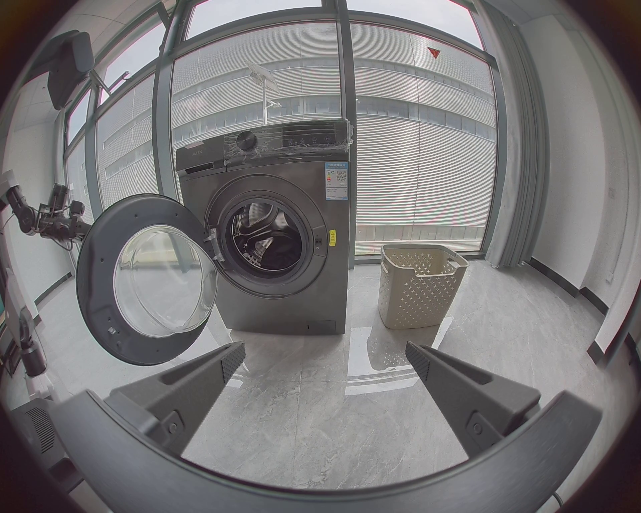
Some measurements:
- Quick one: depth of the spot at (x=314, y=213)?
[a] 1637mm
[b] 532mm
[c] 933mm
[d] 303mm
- [b]
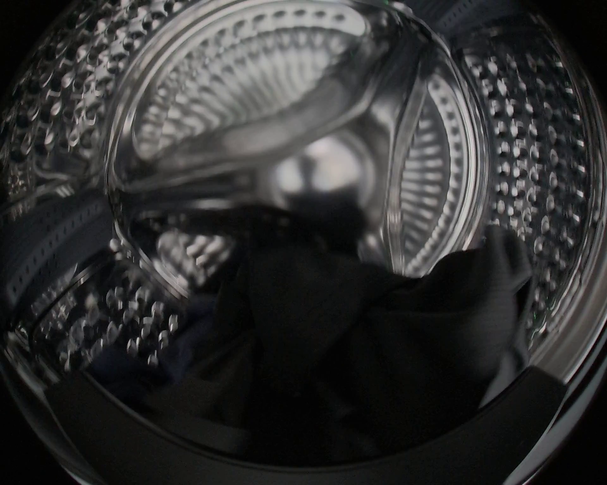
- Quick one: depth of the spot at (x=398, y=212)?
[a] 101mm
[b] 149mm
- [b]
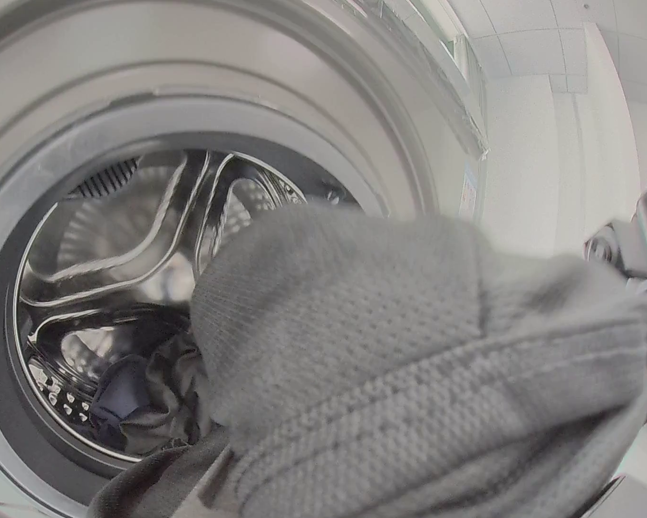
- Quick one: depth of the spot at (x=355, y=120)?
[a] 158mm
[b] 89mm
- [a]
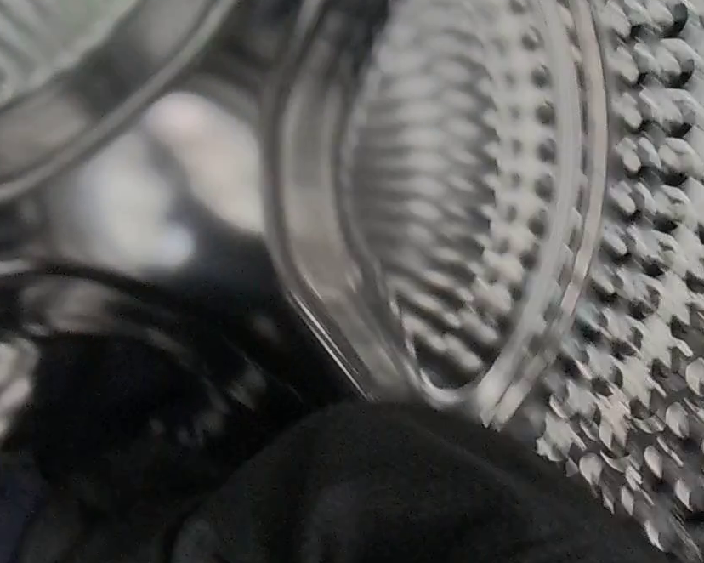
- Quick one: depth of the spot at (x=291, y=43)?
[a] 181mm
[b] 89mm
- [a]
